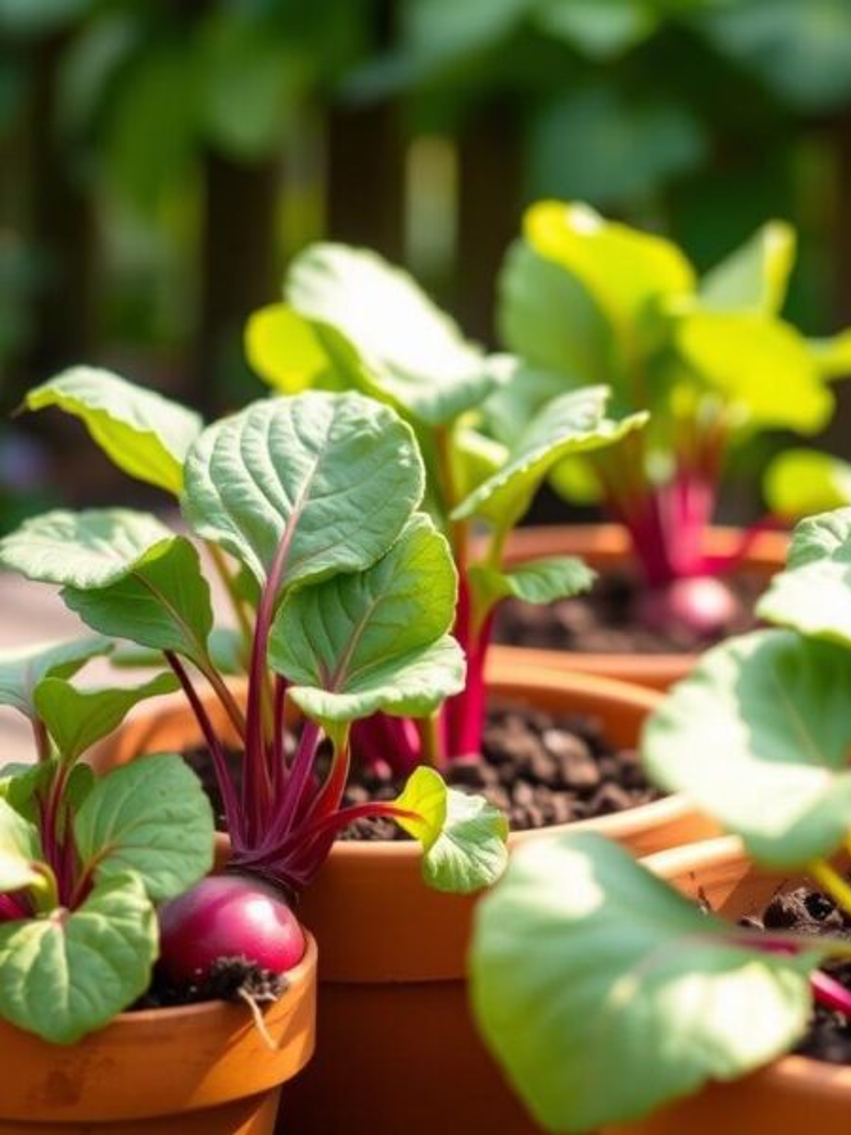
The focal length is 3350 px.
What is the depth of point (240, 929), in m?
1.085
